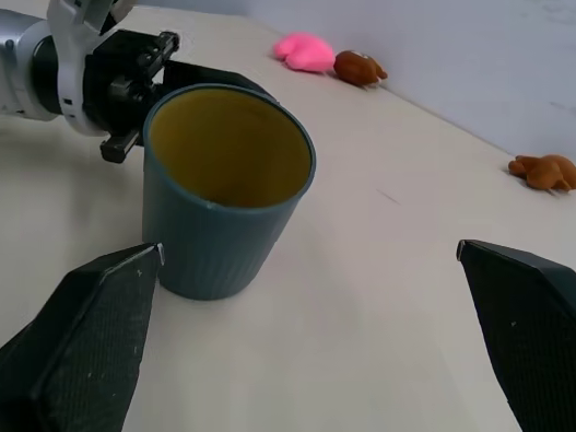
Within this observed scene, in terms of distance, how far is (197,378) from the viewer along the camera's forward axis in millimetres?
204

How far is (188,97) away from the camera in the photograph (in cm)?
21.4

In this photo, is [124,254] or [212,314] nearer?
[124,254]

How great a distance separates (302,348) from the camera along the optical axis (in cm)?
23.5

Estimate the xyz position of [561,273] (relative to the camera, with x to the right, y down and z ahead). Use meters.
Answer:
(0.048, 0.010, 0.074)

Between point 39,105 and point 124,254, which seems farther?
point 39,105

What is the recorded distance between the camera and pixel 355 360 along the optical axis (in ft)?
0.786

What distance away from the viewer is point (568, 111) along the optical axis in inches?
23.96

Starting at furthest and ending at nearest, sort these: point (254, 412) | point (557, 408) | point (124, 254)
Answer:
1. point (254, 412)
2. point (124, 254)
3. point (557, 408)

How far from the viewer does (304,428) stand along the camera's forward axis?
199 millimetres

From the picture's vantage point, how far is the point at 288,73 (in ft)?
2.216

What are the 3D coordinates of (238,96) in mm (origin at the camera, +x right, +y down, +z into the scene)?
(-26, -62, 225)

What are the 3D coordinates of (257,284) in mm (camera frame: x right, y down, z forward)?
(-19, 42, 263)

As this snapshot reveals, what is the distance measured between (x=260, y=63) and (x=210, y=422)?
585 mm

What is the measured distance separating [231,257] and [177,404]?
71 mm

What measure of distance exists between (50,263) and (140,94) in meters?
0.109

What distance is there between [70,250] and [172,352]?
9.0cm

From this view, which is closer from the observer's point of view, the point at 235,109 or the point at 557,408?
the point at 557,408

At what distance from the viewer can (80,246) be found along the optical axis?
0.252 metres

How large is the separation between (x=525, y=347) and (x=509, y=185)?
521 millimetres

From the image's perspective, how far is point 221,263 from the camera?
216 millimetres

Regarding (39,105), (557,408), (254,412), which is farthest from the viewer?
(39,105)
